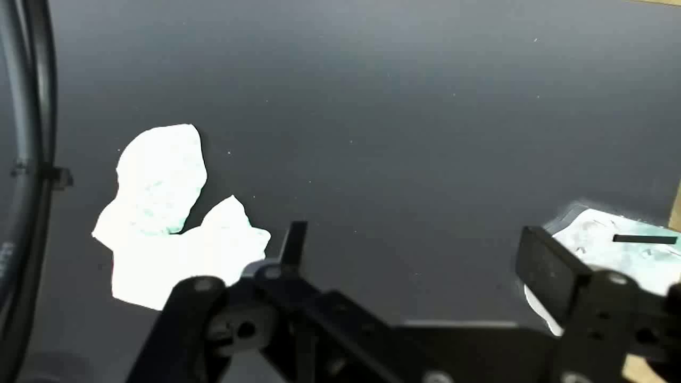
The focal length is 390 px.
The distance from the camera to point 279,71 is 43.9 cm.
Of point 405,348 and point 628,248, the one farther from the camera is point 628,248.
The depth of point 381,343 is 8.0 cm.
The depth of the short black bar at pixel 645,239 is 50.3 cm.
Point 309,78 appears at a camera distance of 44.5 cm.
Along the camera's viewing axis, point 155,211 is 44.9 cm out.
The distance from the camera to point 355,119 is 46.4 cm.
